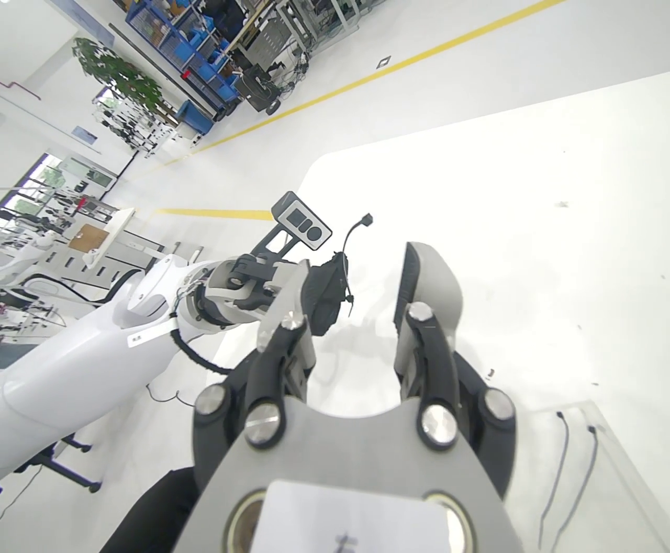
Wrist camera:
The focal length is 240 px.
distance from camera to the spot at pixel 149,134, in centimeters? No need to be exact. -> 483cm from the camera.
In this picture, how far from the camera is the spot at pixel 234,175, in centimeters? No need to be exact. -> Looks like 294cm.
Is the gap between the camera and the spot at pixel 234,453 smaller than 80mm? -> Yes.
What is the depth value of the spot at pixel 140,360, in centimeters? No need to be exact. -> I'd estimate 23cm.
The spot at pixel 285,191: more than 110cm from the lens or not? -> Yes.
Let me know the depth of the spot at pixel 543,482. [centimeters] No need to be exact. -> About 19cm from the camera.
